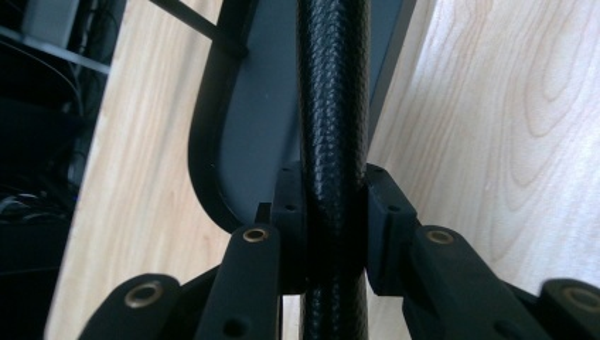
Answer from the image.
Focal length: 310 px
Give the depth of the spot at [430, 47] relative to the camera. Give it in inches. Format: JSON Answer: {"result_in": 8}
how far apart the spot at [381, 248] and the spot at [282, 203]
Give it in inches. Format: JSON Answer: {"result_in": 1}
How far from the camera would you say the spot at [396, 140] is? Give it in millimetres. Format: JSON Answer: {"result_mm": 214}
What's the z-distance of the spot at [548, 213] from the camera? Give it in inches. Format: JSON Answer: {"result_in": 7}
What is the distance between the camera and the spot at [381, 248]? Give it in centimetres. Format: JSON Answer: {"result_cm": 8}
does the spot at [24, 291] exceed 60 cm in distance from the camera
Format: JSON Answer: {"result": true}
